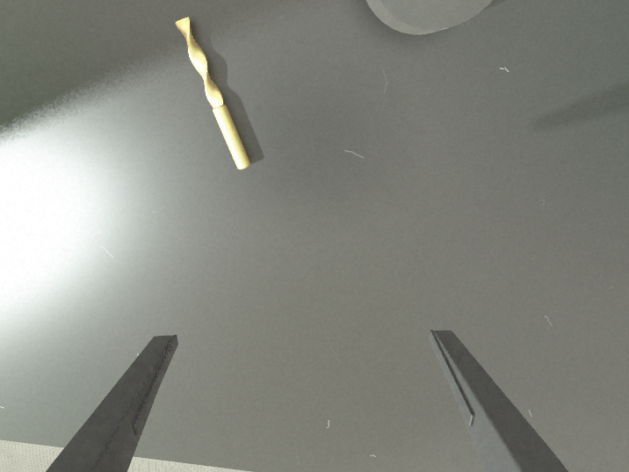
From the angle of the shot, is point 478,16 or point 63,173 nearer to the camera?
point 478,16

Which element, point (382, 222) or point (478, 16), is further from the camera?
point (382, 222)

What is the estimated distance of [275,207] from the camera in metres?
0.234

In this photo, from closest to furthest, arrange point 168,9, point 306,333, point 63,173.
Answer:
point 168,9
point 63,173
point 306,333

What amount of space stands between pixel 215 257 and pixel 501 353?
0.686ft

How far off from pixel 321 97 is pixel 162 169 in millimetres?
99

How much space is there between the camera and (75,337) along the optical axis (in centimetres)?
27.4

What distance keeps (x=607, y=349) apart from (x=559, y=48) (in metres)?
0.207

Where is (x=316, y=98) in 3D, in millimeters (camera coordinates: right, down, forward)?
(1, -74, 209)

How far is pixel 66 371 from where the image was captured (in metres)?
0.286

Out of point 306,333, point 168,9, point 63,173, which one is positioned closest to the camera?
point 168,9

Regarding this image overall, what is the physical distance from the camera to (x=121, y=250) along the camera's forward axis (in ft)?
0.807

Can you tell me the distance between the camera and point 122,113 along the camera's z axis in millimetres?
213

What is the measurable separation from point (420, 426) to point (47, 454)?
1721 mm

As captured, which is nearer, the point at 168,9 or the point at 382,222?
the point at 168,9

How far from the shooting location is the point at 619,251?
24.3cm

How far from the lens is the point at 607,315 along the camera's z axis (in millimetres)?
262

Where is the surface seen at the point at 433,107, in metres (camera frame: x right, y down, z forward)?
(0.064, -0.069, 0.210)

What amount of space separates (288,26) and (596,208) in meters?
0.206

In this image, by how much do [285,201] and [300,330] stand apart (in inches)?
3.71

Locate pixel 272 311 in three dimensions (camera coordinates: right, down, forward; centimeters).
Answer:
(-2.8, 5.1, 26.3)

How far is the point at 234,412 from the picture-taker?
0.301m

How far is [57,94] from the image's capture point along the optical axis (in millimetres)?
209
